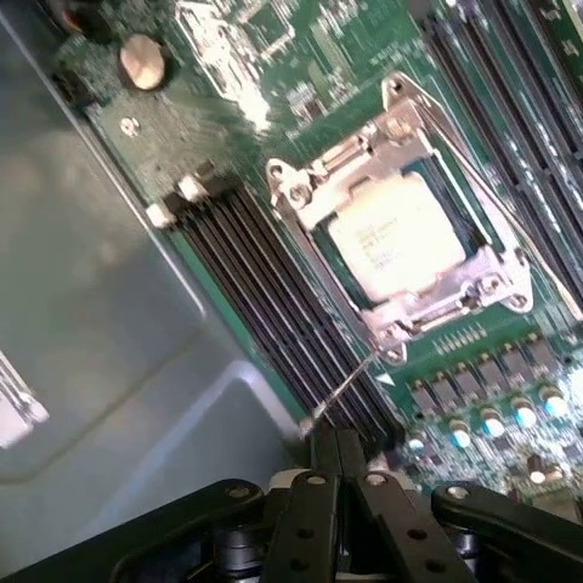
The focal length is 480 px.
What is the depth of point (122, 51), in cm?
19.5
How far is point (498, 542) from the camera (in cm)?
8.9
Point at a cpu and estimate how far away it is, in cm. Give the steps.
Pixel: (398, 238)
Endpoints: (362, 189), (427, 284)
Apparent span = √((427 - 362)² + (284 - 189)²) = 115 px
True span ≈ 4.6 cm
Distance from the camera = focal length × true span / apparent span = 480 × 4.6 / 115 = 19.2 cm
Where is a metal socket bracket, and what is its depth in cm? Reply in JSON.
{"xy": [391, 122], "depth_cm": 17.4}
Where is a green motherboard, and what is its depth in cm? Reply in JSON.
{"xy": [520, 351], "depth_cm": 19.3}
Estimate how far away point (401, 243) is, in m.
0.187
